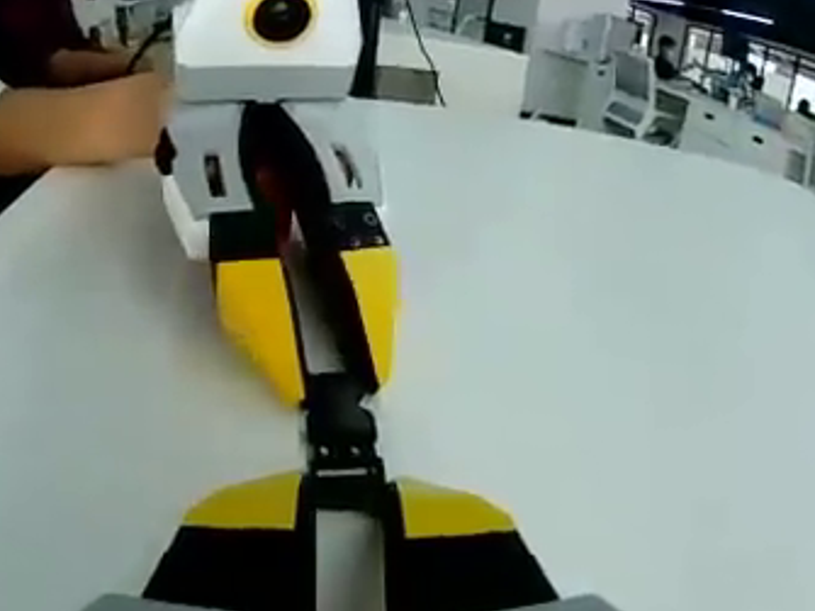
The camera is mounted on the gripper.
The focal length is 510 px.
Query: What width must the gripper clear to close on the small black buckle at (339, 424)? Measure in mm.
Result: 20
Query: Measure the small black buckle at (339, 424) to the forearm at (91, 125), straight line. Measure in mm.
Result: 279
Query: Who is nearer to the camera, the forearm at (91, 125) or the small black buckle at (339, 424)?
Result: small black buckle
